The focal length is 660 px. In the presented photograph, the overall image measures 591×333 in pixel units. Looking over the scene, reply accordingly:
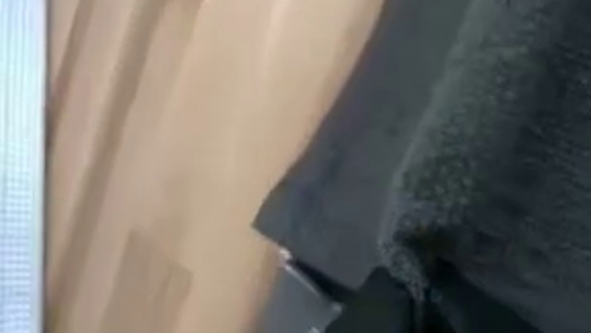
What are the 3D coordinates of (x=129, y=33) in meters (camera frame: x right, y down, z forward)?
(-0.070, -0.056, 0.285)

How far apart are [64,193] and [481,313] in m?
0.256

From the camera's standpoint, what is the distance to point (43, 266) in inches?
12.21

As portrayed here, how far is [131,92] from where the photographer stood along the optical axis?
280 mm

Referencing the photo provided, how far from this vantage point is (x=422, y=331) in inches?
3.56

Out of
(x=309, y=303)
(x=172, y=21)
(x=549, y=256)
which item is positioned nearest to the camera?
(x=549, y=256)

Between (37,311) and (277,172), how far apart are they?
15.3cm

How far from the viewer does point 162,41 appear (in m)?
0.270

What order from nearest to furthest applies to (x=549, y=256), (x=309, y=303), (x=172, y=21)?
(x=549, y=256) < (x=309, y=303) < (x=172, y=21)

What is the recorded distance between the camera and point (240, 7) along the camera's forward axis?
9.56 inches

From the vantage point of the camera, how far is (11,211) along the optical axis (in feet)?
0.987

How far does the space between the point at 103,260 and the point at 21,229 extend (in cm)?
5.1

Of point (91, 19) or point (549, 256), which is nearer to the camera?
point (549, 256)

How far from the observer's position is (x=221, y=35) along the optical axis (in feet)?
0.811

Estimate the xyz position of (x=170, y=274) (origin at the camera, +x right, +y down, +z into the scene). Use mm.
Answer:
(-47, 41, 252)

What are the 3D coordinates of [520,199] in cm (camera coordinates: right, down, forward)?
(5.0, 0.7, 14.5)

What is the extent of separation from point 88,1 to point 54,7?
3.1cm

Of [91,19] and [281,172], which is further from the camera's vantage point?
[91,19]

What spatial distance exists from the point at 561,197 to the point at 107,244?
19.6cm

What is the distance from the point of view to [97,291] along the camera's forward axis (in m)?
0.281

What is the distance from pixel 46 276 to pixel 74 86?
0.088 meters

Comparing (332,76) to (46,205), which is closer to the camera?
(332,76)

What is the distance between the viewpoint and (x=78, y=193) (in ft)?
0.975
